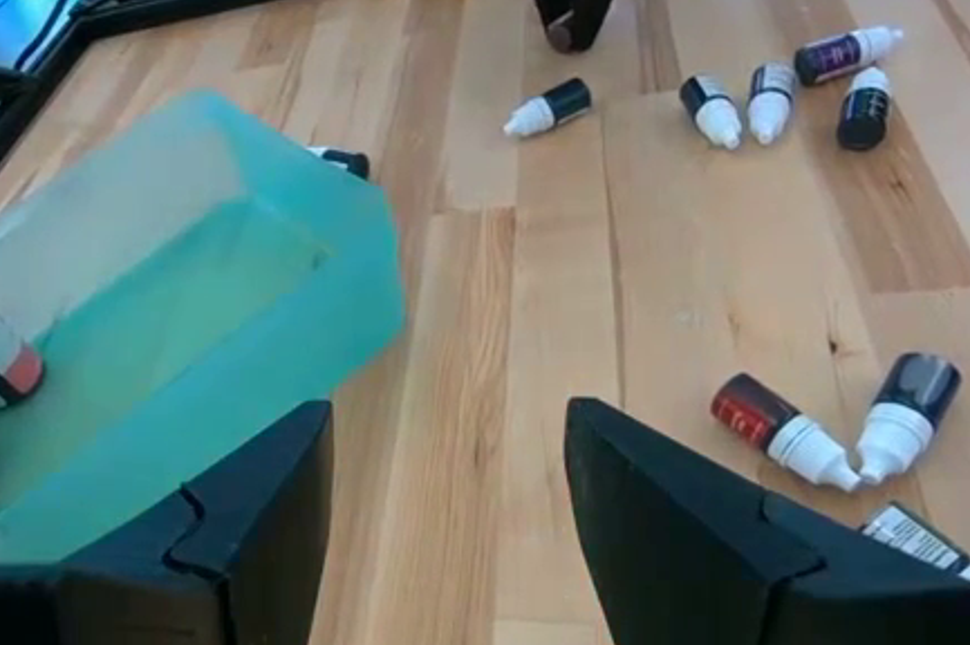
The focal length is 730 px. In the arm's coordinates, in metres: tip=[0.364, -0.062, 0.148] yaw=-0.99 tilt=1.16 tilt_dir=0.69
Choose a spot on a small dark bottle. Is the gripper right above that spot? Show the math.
Small dark bottle: pixel (908, 410)
Spot straight below the gripper: below the picture
Gap right in the picture ≈ 0.128 m
Gap up in the picture ≈ 0.076 m
Picture right, in the arm's axes = (cos(yaw), sin(yaw)) = (cos(-0.99), sin(-0.99)) = (0.549, -0.836)
Picture up, in the arm's axes = (-sin(yaw), cos(yaw)) = (0.836, 0.549)
Move = gap right × picture right + gap up × picture up = 0.128 × (0.549, -0.836) + 0.076 × (0.836, 0.549) = (0.134, -0.065) m
Target = tip + move = (0.364, -0.062) + (0.134, -0.065) = (0.498, -0.127) m
Length of the move = √(0.134² + (-0.065)²) = 0.149 m
Lined up (within 0.02 m)? 0.149 ≥ 0.02, so no
